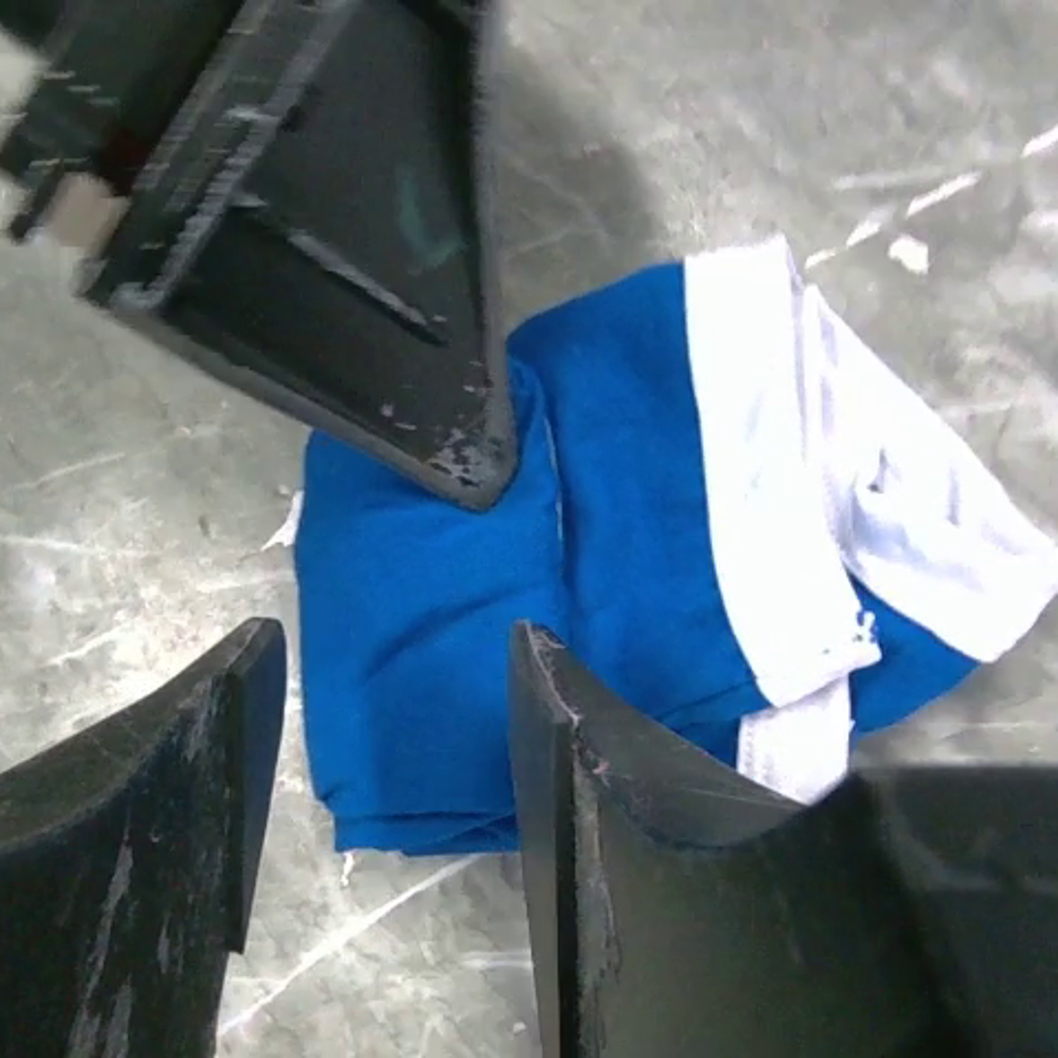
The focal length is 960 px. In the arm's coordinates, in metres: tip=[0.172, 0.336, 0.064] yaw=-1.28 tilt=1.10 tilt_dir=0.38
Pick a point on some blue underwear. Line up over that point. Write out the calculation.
Blue underwear: pixel (428, 574)
Spot straight below the gripper: (425, 658)
Error right in the picture ≈ 0.000 m
Error up in the picture ≈ 0.016 m
Picture right, in the arm's axes = (cos(yaw), sin(yaw)) = (cos(-1.28), sin(-1.28)) = (0.287, -0.958)
Picture up, in the arm's axes = (-sin(yaw), cos(yaw)) = (0.958, 0.287)
Move = error right × picture right + error up × picture up = 0.000 × (0.287, -0.958) + 0.016 × (0.958, 0.287) = (0.015, 0.005) m
Goal = tip + move = (0.172, 0.336) + (0.015, 0.005) = (0.187, 0.341) m
Distance to move = √(0.015² + 0.005²) = 0.016 m
Lined up before moving (within 0.02 m)? 0.016 < 0.02, so yes
